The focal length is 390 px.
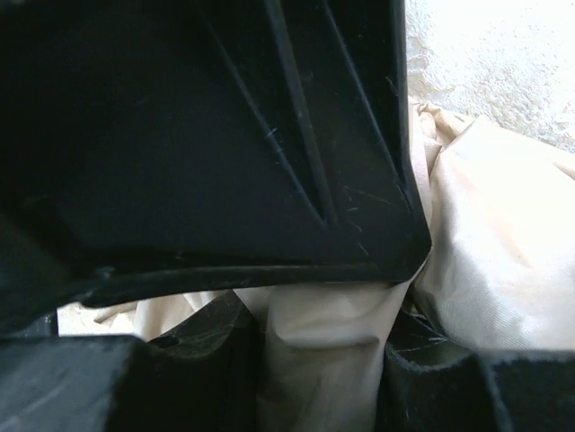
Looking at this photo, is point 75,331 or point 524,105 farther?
point 75,331

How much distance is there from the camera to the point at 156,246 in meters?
0.051

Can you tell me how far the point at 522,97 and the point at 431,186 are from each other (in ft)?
0.134

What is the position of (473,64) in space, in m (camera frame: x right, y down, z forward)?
(0.060, -0.049, 0.122)

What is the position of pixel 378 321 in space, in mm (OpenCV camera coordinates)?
(20, 24, 86)

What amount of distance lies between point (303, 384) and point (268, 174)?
0.053 m

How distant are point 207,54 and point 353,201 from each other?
1.39 inches

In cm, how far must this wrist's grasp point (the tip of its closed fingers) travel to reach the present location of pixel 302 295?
6.3

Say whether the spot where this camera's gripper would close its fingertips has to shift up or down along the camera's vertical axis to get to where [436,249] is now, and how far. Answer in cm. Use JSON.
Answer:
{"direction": "up", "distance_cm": 1.9}

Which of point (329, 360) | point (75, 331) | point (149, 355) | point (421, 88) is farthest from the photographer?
point (75, 331)

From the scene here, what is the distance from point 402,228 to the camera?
0.081 meters

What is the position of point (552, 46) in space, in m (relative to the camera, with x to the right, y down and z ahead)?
(0.079, -0.051, 0.111)

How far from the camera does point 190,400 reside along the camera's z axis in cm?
4.9

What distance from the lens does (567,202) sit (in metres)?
0.106

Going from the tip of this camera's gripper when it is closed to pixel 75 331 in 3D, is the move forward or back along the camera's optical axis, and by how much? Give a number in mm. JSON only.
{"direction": "forward", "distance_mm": 91}

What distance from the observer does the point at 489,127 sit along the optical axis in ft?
0.393

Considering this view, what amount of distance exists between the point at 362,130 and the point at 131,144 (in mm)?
40

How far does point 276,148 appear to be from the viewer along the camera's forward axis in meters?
0.061

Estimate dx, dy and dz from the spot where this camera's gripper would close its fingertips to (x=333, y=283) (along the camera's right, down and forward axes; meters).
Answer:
(0.002, -0.013, -0.061)

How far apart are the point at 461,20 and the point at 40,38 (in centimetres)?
12.2

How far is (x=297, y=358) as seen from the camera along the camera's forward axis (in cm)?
8.6

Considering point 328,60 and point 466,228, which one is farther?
point 466,228

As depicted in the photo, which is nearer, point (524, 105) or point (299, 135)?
point (299, 135)

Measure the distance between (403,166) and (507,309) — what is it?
4.9 centimetres

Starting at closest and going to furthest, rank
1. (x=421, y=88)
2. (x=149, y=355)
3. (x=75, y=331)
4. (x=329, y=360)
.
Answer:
(x=149, y=355) < (x=329, y=360) < (x=421, y=88) < (x=75, y=331)

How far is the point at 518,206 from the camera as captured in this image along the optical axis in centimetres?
10.8

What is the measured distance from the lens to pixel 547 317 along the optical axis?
0.093 meters
